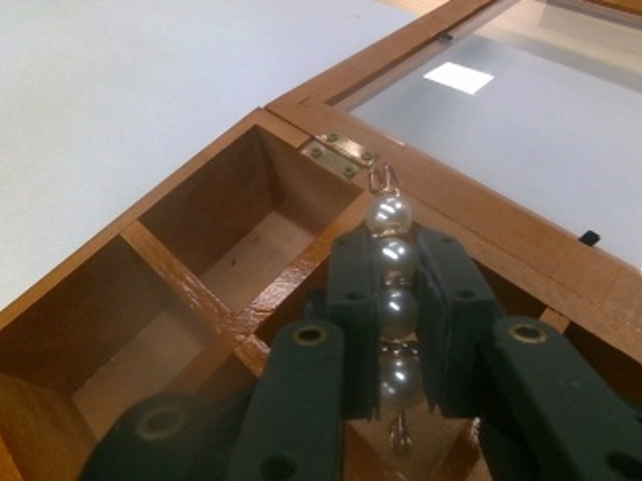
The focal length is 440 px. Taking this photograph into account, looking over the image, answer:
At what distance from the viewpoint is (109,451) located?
53mm

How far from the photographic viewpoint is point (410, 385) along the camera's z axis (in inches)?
3.28

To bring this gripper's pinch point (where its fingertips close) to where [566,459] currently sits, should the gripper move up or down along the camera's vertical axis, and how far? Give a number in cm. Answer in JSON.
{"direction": "down", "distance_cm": 1.6}

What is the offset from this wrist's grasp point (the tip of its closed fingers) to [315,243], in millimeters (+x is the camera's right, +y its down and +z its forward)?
(-18, -6, 20)

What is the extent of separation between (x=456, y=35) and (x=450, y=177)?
0.105m

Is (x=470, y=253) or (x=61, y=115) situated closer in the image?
(x=470, y=253)

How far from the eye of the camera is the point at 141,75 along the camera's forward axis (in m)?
0.290

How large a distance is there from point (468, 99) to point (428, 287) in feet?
0.562

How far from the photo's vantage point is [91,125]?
0.891ft

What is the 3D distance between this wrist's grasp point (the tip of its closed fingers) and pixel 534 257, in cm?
4.4

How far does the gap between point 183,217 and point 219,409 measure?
0.117m

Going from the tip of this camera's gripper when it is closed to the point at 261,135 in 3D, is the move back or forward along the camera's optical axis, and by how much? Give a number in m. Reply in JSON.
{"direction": "forward", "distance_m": 0.061}

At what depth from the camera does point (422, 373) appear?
0.276 ft

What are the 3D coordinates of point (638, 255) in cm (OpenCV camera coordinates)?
(12.3, 0.6, 15.9)

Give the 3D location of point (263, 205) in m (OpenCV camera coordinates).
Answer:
(-0.025, -0.016, 0.199)

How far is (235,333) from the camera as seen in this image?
0.123 m

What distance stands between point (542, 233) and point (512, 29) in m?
0.172

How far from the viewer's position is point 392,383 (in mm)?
84

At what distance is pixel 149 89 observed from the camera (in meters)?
0.280

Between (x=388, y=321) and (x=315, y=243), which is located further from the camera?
(x=315, y=243)

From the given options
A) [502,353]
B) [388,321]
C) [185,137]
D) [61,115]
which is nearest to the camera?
[502,353]

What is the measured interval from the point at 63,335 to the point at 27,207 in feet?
0.394

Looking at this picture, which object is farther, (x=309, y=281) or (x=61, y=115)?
(x=61, y=115)

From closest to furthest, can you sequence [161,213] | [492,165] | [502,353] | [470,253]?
[502,353] < [470,253] < [161,213] < [492,165]

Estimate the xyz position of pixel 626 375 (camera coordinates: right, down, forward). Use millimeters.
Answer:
(76, 34, 102)

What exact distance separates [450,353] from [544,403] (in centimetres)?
2.2

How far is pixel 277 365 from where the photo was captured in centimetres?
6.3
